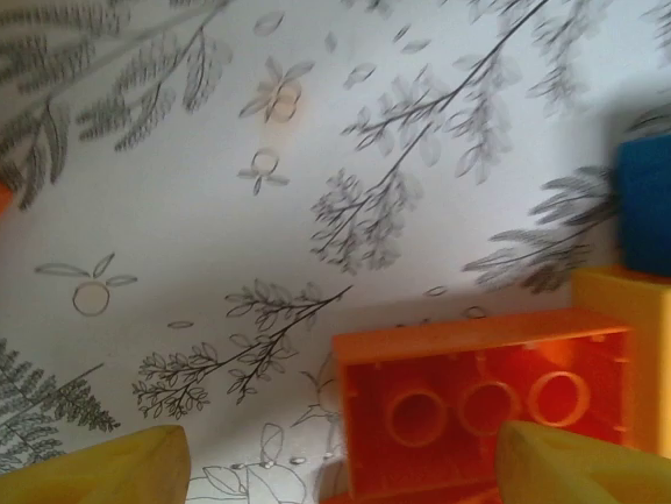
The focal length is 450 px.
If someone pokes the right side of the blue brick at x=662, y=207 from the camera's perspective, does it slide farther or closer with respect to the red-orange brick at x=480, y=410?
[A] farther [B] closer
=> [B] closer
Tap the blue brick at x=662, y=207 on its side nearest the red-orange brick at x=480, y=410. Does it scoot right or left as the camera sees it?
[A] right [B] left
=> [A] right
